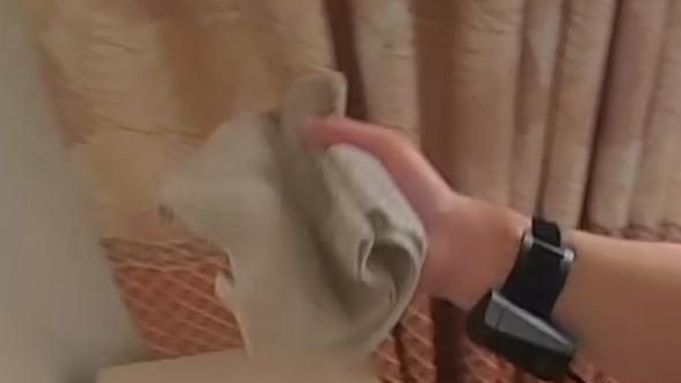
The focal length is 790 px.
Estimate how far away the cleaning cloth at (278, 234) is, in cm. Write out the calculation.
Opposite edges: (236, 117), (370, 355)
Real size ≈ 17.9 cm
Size in pixels = sqrt((370 - 236)^2 + (355 - 117)^2) = 273 px
Distance = focal length * real size / size in pixels = 790 * 17.9 / 273 = 51.8 cm
